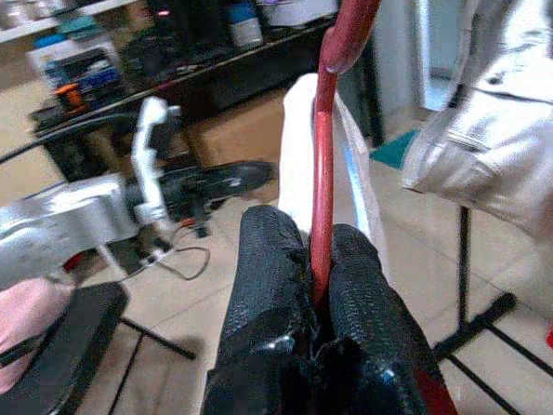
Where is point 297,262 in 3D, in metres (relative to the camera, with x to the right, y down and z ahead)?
(0.004, 0.010, 0.069)

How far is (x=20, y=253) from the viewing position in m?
0.304

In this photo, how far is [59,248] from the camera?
31.8cm

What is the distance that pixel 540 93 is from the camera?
1.444 ft

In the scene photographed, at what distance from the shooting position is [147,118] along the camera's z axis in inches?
11.73

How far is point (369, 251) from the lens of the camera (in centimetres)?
8.0

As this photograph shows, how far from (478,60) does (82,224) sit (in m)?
0.623

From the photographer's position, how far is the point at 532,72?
0.452 metres

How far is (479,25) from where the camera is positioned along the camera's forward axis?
1.873 feet

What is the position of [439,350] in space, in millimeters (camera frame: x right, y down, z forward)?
(410, 360, 938)

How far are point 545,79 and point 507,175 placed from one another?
127 mm

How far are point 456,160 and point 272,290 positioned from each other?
1.817ft

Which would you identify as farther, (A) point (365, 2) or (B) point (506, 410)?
(B) point (506, 410)

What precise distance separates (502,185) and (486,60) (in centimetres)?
22.6

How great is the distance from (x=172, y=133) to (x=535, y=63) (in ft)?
1.455

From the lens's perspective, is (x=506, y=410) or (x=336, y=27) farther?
(x=506, y=410)

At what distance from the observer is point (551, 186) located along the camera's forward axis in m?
0.488

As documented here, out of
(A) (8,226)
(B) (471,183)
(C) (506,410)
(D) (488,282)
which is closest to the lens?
(A) (8,226)

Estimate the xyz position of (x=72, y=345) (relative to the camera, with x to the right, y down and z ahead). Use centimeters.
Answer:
(-47.5, 32.2, 86.7)

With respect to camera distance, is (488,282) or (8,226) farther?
(488,282)

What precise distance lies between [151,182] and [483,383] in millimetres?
925

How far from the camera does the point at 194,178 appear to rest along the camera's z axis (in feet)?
1.072

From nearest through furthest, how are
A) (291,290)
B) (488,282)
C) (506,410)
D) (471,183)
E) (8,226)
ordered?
1. (291,290)
2. (8,226)
3. (471,183)
4. (506,410)
5. (488,282)
